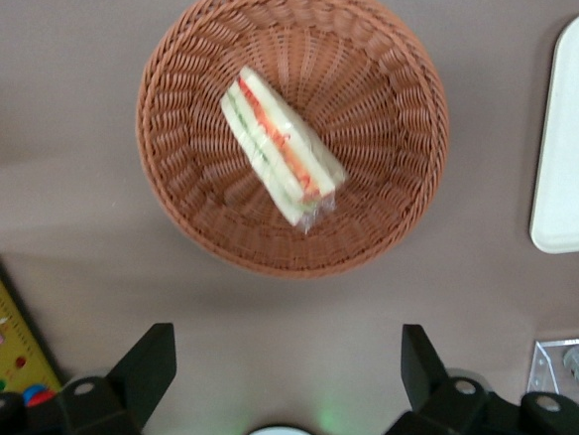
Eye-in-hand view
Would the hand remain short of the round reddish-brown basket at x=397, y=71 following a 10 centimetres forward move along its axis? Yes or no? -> yes
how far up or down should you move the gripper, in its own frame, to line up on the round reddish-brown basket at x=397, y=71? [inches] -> Move the gripper 5.6 inches up.
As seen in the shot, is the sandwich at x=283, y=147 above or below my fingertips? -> In the shot, the sandwich at x=283, y=147 is above the fingertips.
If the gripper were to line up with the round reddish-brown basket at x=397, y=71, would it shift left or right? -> Should be right.
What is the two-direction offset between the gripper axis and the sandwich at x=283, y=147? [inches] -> The gripper should go 0.7 inches left and 2.9 inches up.
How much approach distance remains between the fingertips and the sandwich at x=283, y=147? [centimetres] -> About 16.9 centimetres, forward only.
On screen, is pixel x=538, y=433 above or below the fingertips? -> Pixel x=538, y=433 appears below the fingertips in the picture.
